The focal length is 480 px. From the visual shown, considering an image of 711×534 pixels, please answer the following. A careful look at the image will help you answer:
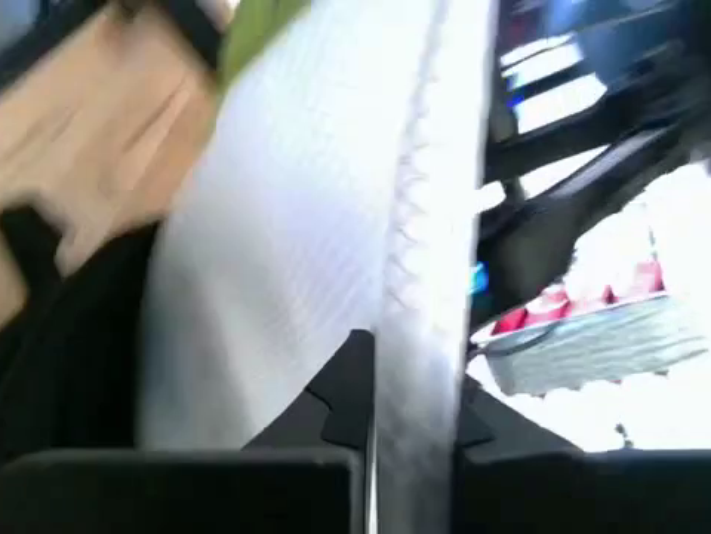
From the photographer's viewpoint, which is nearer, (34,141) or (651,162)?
(34,141)

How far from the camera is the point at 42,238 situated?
279 mm

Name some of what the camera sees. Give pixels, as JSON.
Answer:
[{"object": "backpack", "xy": [40, 387]}, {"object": "pouch", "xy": [304, 223]}]

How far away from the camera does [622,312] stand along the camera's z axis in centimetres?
352.8

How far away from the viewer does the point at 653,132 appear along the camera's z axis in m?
0.418

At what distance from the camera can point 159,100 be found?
1.377ft

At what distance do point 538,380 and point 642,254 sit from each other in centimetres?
127.6

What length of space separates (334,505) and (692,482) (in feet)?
0.087

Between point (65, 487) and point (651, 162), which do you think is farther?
point (651, 162)

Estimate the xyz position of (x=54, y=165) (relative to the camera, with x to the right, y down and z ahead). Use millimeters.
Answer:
(-196, -66, 301)

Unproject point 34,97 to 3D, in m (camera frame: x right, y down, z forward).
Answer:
(-0.211, -0.112, 0.304)

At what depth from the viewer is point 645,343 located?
12.074 ft

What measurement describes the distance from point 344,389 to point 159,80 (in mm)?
439

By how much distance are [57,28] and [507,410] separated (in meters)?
0.414

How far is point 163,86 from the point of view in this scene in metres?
0.430

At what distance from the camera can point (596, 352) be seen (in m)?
3.758

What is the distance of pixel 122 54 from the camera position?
39.4cm

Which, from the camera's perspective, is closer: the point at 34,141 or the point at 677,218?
the point at 34,141
